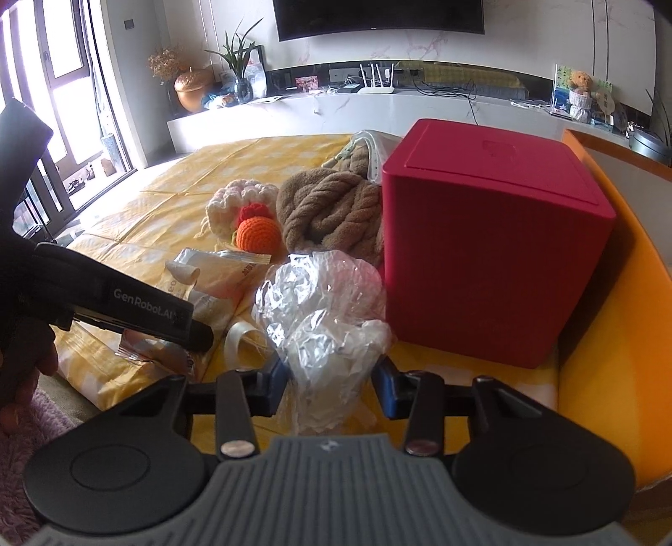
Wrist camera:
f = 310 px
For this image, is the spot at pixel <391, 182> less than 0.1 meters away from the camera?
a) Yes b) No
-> b
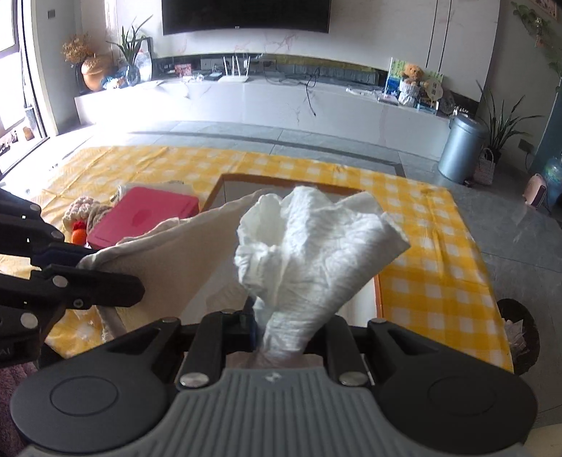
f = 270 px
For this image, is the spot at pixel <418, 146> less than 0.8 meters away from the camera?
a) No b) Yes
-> a
